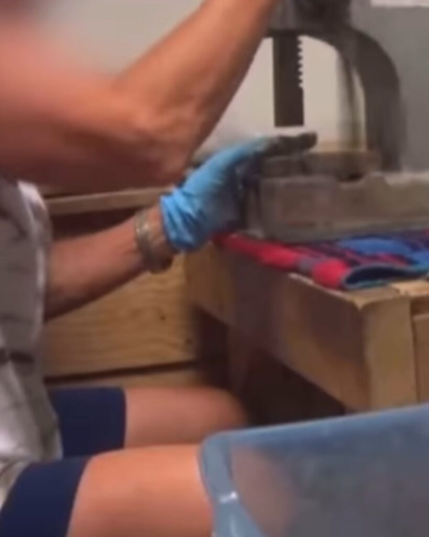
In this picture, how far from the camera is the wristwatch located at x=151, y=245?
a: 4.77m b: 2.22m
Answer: b
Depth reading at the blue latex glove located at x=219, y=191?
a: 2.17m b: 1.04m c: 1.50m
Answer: a
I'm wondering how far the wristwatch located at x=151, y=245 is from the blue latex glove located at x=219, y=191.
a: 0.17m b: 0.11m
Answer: b
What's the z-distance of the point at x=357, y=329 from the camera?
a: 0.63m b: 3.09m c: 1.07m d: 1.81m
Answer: d
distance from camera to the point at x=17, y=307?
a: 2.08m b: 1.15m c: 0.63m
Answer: a
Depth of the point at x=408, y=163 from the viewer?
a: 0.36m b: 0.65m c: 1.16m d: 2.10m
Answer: d
